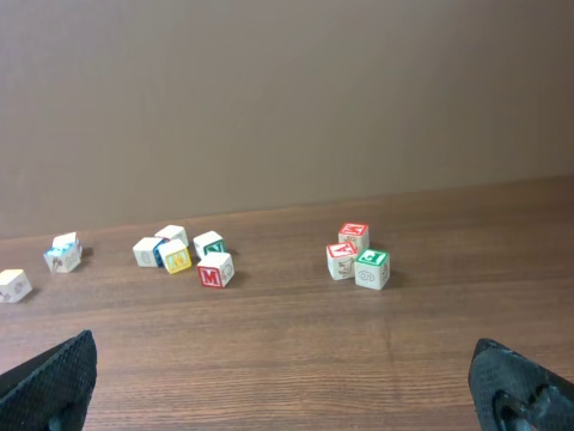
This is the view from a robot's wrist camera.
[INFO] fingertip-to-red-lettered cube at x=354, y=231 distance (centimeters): 39.0
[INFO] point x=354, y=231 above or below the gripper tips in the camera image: above
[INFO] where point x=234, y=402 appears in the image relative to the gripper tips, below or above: below
